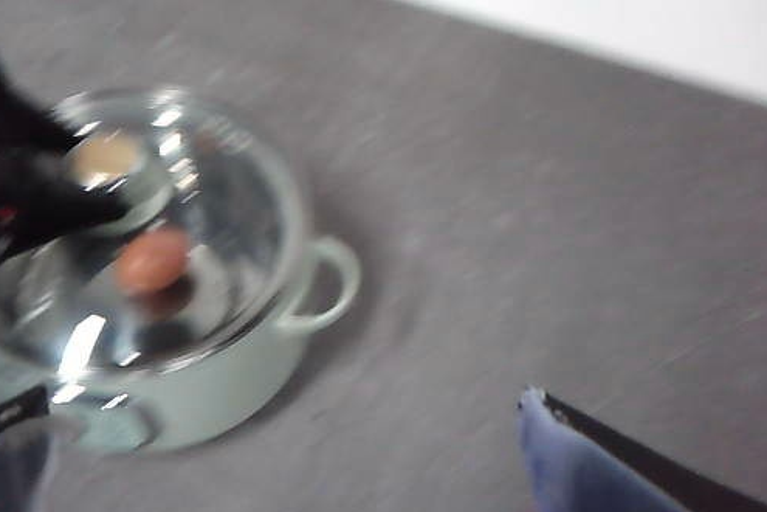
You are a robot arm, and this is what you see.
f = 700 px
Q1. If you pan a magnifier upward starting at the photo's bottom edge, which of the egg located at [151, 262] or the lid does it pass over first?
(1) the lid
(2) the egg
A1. 2

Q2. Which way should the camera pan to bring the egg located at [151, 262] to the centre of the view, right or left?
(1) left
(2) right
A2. 1

